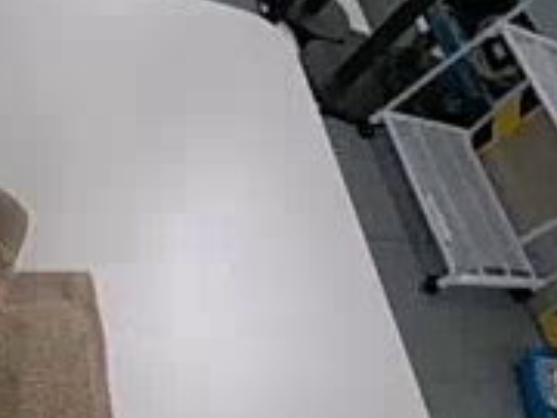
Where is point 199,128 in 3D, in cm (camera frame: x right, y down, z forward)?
(-4.9, -4.9, 40.7)

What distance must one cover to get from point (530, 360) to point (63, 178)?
5.557ft

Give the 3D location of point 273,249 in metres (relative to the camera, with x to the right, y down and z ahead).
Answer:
(-0.004, 0.023, 0.390)

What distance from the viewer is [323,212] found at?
43.2 cm

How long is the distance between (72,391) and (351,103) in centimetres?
184.1

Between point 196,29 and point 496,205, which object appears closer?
point 196,29

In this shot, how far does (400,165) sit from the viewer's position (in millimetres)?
2038

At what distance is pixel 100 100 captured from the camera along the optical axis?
1.216ft

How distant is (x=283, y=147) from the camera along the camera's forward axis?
0.44 metres

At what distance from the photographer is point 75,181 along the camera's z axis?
0.33 meters

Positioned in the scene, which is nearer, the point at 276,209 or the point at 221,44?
the point at 276,209

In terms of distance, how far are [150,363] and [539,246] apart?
1.90 meters

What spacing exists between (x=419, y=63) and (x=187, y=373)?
2.29m

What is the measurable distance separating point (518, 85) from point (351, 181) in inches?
25.69

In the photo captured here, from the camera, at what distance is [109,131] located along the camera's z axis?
0.36 meters

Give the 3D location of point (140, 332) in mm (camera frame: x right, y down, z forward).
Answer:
(-65, 58, 309)

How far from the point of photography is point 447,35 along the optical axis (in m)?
2.35

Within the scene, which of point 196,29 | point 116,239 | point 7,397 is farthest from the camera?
point 196,29

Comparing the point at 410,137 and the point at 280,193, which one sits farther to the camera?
the point at 410,137

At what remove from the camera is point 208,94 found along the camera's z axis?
42.9cm

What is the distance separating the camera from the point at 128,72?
0.40 metres

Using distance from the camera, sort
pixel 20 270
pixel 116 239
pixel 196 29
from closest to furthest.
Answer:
1. pixel 20 270
2. pixel 116 239
3. pixel 196 29

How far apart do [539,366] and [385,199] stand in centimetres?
57.2
